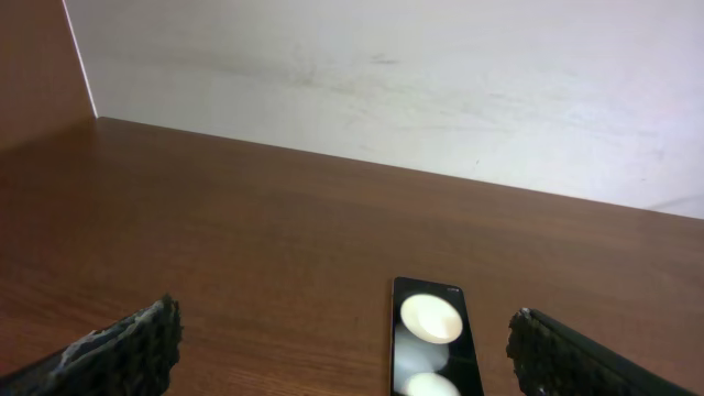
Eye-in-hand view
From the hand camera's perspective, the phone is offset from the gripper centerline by 16.8 centimetres down.
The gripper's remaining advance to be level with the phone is 13.1 centimetres.
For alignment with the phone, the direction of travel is right.
